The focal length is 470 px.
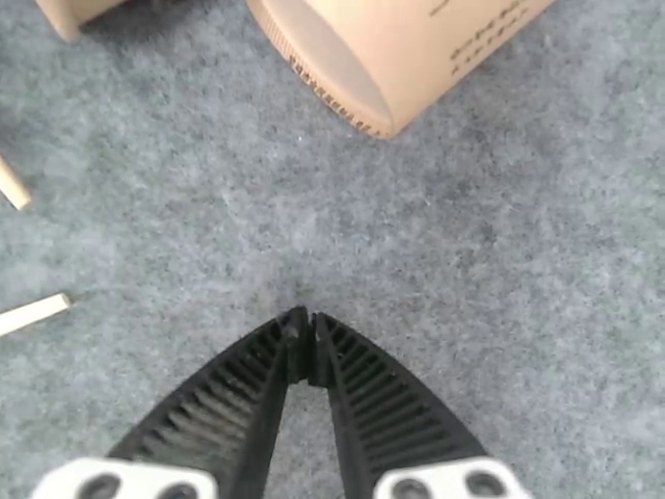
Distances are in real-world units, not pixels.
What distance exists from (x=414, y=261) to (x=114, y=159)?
0.295ft

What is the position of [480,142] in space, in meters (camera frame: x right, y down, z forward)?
(0.043, -0.034, 0.148)

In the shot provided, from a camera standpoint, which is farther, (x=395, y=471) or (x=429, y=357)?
(x=429, y=357)

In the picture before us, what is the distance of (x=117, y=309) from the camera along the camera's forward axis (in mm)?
127

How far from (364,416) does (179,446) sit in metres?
0.034

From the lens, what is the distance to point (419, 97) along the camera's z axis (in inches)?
4.21

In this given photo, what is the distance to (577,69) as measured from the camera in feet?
0.510

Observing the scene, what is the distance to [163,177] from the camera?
13.2cm

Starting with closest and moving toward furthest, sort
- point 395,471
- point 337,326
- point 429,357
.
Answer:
point 395,471, point 337,326, point 429,357

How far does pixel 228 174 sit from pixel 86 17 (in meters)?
0.053

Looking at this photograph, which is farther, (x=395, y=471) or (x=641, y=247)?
(x=641, y=247)

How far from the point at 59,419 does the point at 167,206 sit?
0.205ft

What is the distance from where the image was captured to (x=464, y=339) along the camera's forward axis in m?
0.143

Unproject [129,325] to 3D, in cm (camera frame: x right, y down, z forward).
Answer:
(-5.8, 2.0, 12.7)

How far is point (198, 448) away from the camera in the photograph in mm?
81

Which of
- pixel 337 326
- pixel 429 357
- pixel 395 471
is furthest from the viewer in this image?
pixel 429 357

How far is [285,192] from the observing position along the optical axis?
13.7 centimetres

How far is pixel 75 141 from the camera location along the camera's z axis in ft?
0.422

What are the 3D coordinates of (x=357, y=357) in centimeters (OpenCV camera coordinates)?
(0.4, 2.6, 11.3)

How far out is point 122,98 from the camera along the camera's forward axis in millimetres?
132

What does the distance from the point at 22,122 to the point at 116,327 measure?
61mm

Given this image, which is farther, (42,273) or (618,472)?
(618,472)
